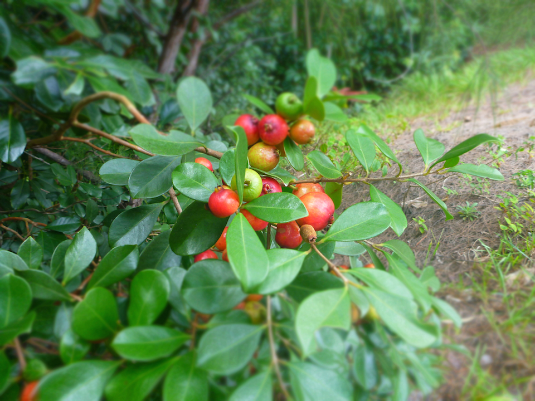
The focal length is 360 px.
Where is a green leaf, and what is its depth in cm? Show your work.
Location: (239, 158)
Edge pixels: (238, 126), (241, 203)
Apparent size = √((241 - 238)² + (203 - 126)²) = 77 px
Physical size ≈ 5.2 cm
Distance = focal length × physical size / apparent size = 360 × 5.2 / 77 = 24.3 cm
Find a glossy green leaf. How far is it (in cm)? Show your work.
Location: (246, 253)
Edge pixels: (237, 215), (253, 287)
Apparent size = √((253 - 237)² + (287 - 215)²) = 74 px
Physical size ≈ 4.6 cm
Distance = focal length × physical size / apparent size = 360 × 4.6 / 74 = 22.4 cm
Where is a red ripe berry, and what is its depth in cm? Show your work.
Location: (317, 210)
Edge pixels: (316, 230), (319, 192)
Apparent size = √((319 - 316)² + (230 - 192)²) = 38 px
Physical size ≈ 3.1 cm
Distance = focal length × physical size / apparent size = 360 × 3.1 / 38 = 29.4 cm
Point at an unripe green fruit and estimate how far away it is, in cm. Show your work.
Location: (249, 185)
Edge pixels: (248, 169), (251, 200)
Apparent size = √((251 - 248)² + (200 - 169)²) = 31 px
Physical size ≈ 2.4 cm
Distance = focal length × physical size / apparent size = 360 × 2.4 / 31 = 27.9 cm
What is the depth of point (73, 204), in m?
0.402
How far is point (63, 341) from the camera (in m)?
0.207
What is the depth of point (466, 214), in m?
0.380
